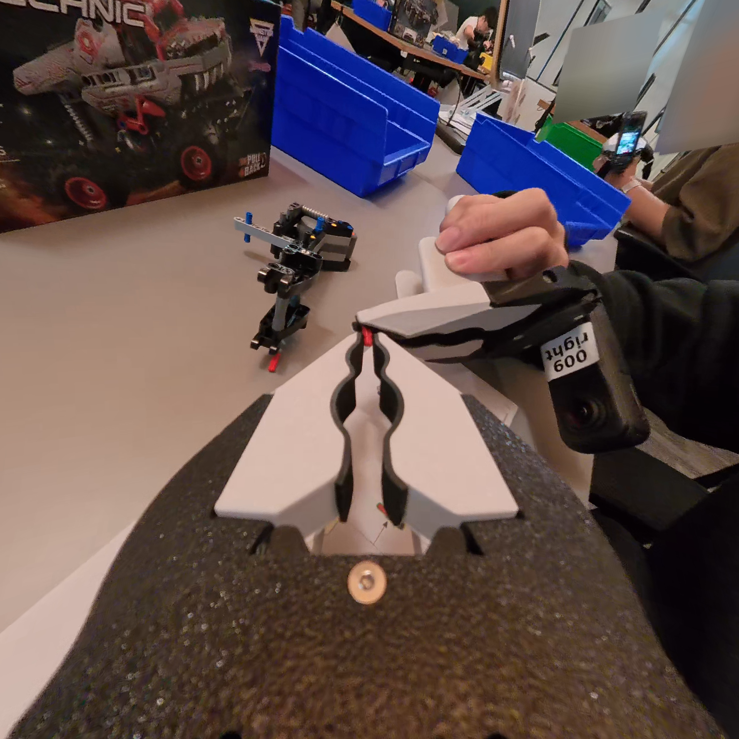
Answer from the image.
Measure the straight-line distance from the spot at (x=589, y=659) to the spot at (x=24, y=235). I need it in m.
0.340 m
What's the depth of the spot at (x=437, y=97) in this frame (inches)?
130.7 in
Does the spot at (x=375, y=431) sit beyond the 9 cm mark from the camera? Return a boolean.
True
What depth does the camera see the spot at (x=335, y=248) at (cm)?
28.4 cm
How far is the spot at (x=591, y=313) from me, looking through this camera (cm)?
20.8 cm
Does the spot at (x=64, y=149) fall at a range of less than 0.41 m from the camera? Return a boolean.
True
